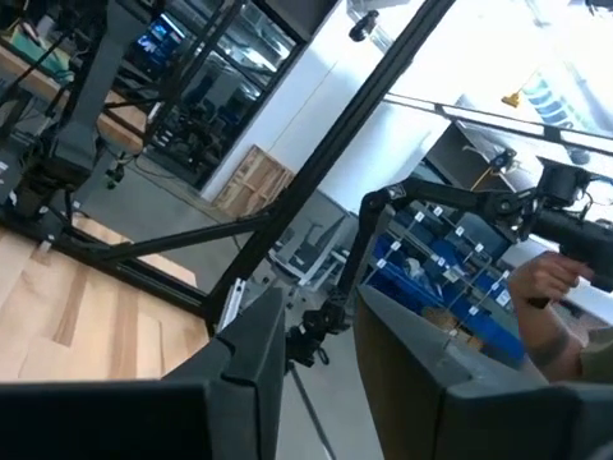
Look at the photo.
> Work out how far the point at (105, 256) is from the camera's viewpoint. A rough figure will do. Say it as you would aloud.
Sixty-nine centimetres
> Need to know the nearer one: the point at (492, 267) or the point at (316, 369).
The point at (316, 369)
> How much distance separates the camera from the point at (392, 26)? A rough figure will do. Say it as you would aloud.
Four hundred fifty-nine centimetres
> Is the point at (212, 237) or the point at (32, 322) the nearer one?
The point at (32, 322)
